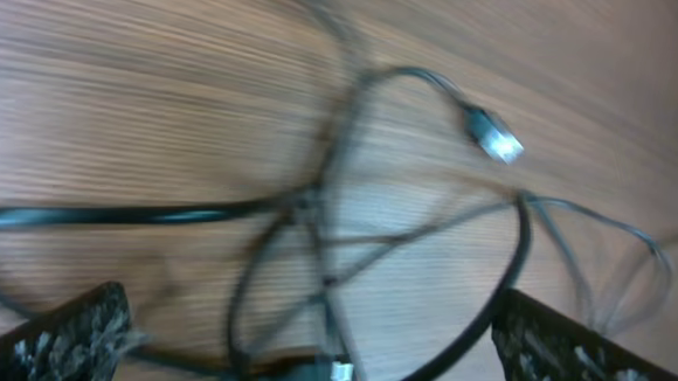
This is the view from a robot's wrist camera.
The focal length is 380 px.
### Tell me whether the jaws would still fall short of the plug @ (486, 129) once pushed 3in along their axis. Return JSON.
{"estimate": true}

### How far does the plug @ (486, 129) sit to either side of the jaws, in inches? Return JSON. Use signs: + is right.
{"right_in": 3.5}

